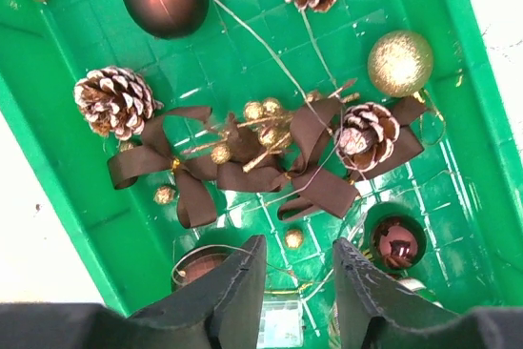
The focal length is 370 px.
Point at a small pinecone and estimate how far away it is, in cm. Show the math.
Pixel: (369, 133)
Edge pixels: (354, 169), (378, 105)
Apparent size = √((378 − 354)² + (169 − 105)²) = 68 px
Physical size ≈ 4.2 cm
Distance = focal length × physical size / apparent size = 370 × 4.2 / 68 = 22.9 cm
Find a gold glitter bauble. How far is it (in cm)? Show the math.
Pixel: (400, 61)
Edge pixels: (400, 30), (400, 96)
Apparent size = 96 − 30 = 66 px
Physical size ≈ 3.6 cm
Distance = focal length × physical size / apparent size = 370 × 3.6 / 66 = 20.2 cm
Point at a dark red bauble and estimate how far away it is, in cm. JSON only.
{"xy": [163, 4], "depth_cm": 20.2}
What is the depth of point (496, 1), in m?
0.23
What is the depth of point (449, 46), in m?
0.20
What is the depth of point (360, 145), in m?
0.21
